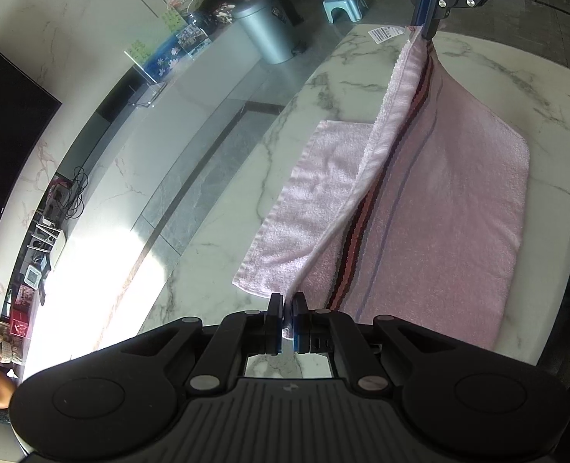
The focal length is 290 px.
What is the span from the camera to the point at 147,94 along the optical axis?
1.208 metres

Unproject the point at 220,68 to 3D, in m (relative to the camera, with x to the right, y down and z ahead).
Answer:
(-0.322, -0.808, 1.242)

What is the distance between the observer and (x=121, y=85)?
1148 mm

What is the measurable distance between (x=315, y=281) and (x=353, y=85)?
1.480 feet

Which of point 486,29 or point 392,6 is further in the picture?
point 392,6

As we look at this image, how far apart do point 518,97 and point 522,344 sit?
0.378 meters

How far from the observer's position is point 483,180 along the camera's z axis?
0.906 feet

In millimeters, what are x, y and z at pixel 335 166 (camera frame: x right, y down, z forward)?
(76, -97, 419)

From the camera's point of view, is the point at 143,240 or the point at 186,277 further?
the point at 143,240

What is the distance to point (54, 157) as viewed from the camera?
3.344 feet

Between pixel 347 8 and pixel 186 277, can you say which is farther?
pixel 347 8

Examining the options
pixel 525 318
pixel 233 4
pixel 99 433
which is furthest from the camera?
pixel 233 4

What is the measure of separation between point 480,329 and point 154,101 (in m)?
1.412

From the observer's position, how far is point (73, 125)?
1.034 m

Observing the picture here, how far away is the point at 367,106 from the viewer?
441 mm

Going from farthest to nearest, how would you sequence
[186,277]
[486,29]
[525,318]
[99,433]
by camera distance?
[486,29], [186,277], [525,318], [99,433]

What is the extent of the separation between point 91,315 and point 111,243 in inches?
16.42

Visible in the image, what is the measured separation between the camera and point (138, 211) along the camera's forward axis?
4.112 ft

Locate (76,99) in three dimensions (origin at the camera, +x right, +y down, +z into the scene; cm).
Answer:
(-99.2, -61.7, 98.4)

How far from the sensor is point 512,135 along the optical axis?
27.7 centimetres

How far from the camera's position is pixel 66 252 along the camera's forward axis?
1.027 metres

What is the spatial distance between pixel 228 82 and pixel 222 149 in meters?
0.410

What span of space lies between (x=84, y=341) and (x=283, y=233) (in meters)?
1.454
